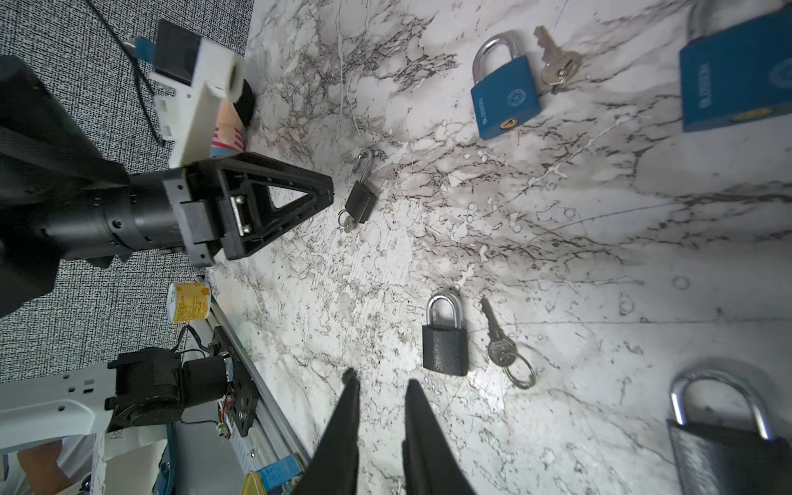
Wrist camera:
lateral offset of the small black padlock at (361, 200) from the gripper fingers? Roughly is fine.
Answer: left: 2 centimetres
Find the gripper displacement, left-right and up-down in the camera view, that aligns it with the key at (562, 62). Roughly is fine.
Answer: right: 11 centimetres, up: 10 centimetres
Report the distance the small black padlock at (361, 200) lies ahead of the fingertips along the gripper's heading. Roughly is fine.
Answer: 19 centimetres
Estimate how far from the lens the key at (562, 62) is. Roughly is fine.
Answer: 16 centimetres
